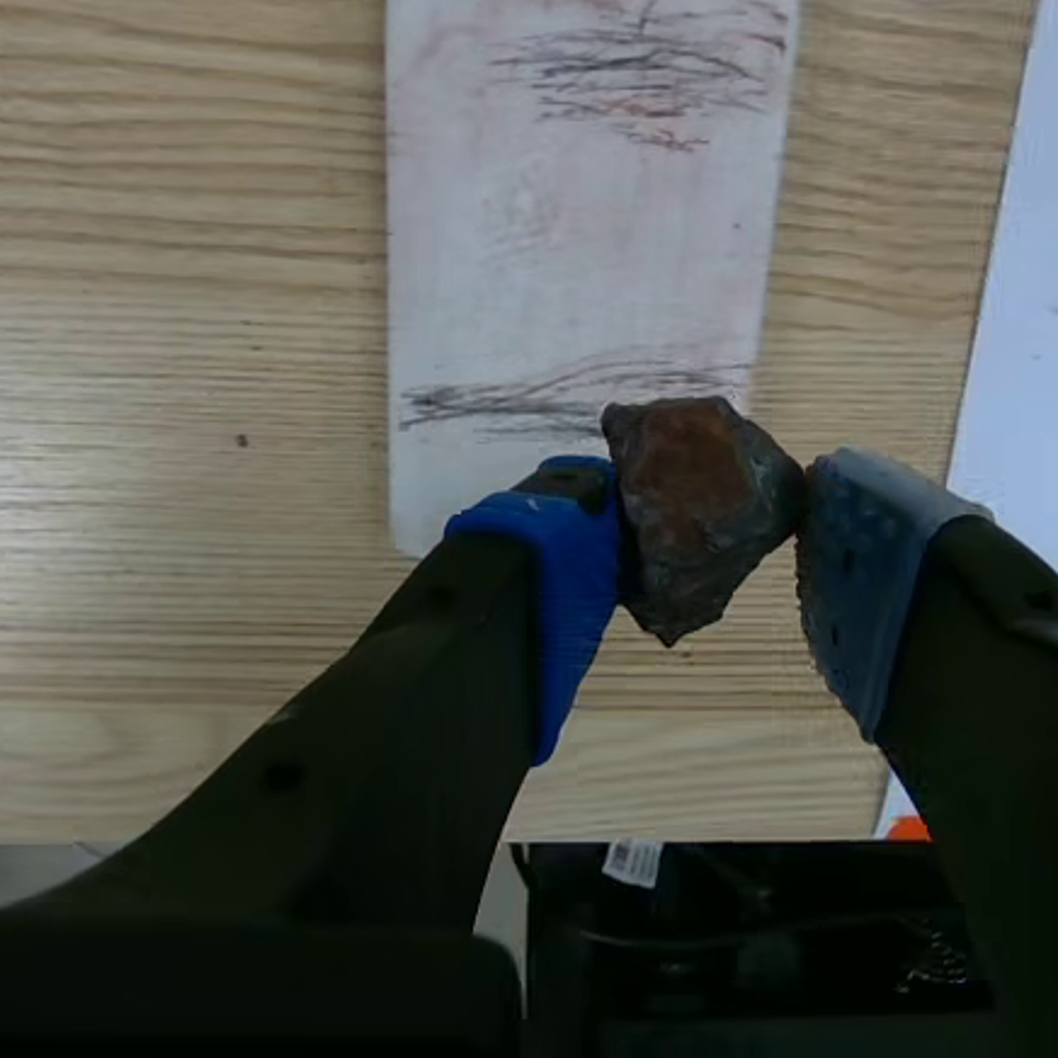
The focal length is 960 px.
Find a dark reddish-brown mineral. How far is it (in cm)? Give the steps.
Location: (709, 488)
Endpoints: (696, 400), (723, 609)
Span in the image = √((723 - 696)² + (609 - 400)²) = 211 px
Actual span ≈ 2.9 cm
Depth = focal length × actual span / span in the image = 960 × 2.9 / 211 = 13.2 cm
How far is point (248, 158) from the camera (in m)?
0.16
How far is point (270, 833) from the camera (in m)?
0.07
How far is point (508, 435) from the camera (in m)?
0.17
